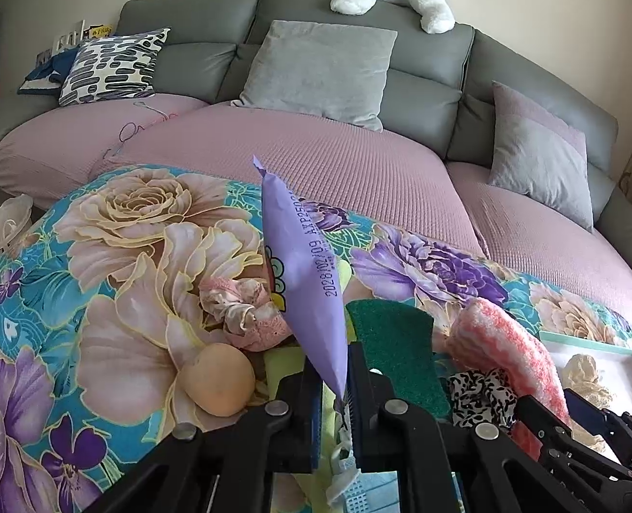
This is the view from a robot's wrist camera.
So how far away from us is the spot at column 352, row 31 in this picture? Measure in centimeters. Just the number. 69.5
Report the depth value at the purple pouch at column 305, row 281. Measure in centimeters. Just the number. 8.8
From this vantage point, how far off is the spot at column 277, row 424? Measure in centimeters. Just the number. 6.9
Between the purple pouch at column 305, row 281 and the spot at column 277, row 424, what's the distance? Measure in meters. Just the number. 0.042
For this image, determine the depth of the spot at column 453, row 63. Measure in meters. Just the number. 0.774
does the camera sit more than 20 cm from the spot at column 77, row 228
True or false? True.
